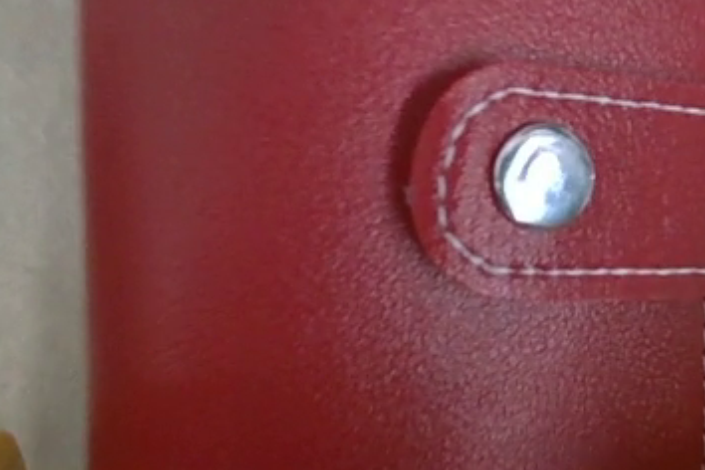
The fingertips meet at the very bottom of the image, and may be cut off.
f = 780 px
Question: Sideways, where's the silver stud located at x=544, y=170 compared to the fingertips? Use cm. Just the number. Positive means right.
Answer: 1.3

